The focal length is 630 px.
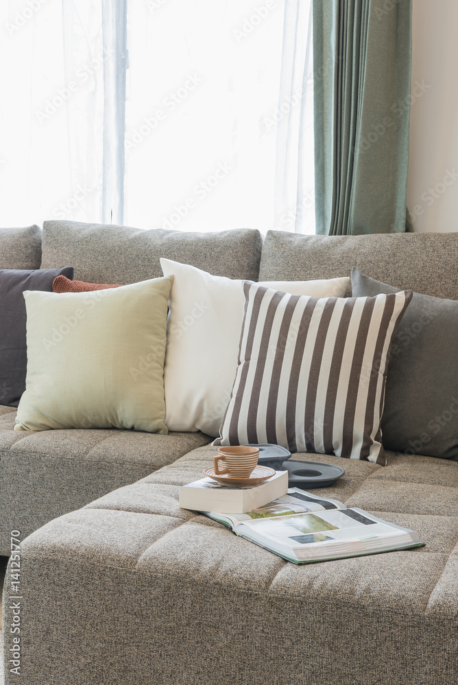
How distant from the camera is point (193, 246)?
221 centimetres

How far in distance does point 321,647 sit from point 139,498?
50 cm

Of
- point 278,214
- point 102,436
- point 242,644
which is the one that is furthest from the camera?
point 278,214

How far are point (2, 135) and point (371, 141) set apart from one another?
5.98ft

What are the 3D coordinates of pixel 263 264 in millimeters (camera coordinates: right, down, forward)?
(117, -262, 2123)

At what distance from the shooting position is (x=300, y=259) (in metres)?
2.04

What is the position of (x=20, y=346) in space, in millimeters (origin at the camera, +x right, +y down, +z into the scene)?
(-707, 13, 2143)

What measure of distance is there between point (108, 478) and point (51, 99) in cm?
212

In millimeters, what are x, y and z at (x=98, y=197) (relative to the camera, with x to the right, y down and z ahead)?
(-615, -683, 2969)

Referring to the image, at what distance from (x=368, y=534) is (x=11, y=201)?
2628 mm

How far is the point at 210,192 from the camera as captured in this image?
2.75 metres

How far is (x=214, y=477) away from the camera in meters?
1.20

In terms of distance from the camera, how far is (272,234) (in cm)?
214

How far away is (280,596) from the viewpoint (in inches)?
35.5

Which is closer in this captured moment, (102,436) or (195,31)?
(102,436)

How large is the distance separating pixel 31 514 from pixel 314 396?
2.67 feet

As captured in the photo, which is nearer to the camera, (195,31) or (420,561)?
(420,561)

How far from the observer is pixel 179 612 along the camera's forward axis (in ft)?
3.14

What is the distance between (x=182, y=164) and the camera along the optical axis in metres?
2.81

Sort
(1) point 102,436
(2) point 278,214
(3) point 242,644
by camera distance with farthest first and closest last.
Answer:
(2) point 278,214 → (1) point 102,436 → (3) point 242,644

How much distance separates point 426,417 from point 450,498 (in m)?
0.37

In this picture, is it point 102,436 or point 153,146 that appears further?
point 153,146

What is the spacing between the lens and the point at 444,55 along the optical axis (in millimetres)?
2379
